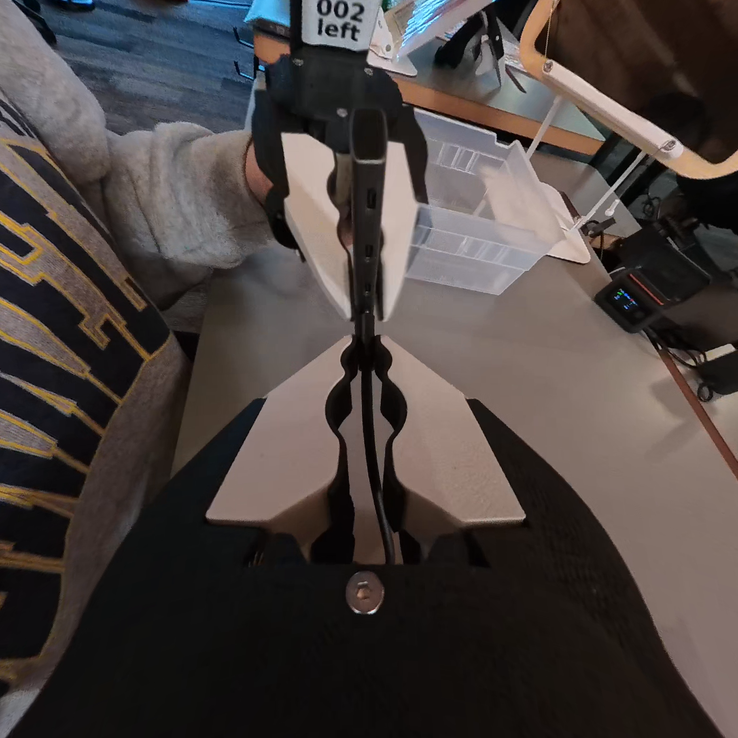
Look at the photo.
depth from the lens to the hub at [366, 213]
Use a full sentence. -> From the lens, the hub at [366, 213] is about 94 millimeters away.
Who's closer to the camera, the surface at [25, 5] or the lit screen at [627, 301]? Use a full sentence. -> Of the surface at [25, 5] and the lit screen at [627, 301], the camera is closer to the lit screen at [627, 301].
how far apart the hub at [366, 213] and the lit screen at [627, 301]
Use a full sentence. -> The straight-line distance between the hub at [366, 213] and the lit screen at [627, 301] is 501 millimeters.
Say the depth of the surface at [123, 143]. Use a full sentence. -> Relative to the camera, the surface at [123, 143] sits at a depth of 265 millimeters.
